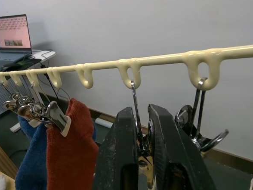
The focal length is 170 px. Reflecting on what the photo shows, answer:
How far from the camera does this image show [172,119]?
0.080 meters

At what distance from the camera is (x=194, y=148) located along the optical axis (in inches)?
2.63

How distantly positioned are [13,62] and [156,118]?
3.825 ft

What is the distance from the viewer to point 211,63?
0.290 ft

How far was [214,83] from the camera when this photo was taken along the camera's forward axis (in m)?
0.094

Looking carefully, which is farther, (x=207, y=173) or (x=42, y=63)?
(x=42, y=63)

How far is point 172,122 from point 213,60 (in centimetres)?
4.0

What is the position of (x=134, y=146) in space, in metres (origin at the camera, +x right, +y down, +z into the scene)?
(0.003, 0.020, 0.066)

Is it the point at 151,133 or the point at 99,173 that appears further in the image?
the point at 151,133

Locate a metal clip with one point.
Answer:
(136, 132)

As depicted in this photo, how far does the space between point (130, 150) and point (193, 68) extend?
0.193 feet

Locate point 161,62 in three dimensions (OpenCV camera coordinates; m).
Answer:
(0.021, -0.019, 0.101)

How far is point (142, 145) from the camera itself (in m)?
0.094

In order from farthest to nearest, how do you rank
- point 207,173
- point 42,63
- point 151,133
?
point 42,63 → point 151,133 → point 207,173

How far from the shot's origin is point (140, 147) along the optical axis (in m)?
0.093

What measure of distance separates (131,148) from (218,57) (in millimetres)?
63

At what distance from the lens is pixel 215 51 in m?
0.085

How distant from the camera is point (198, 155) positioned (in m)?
0.065
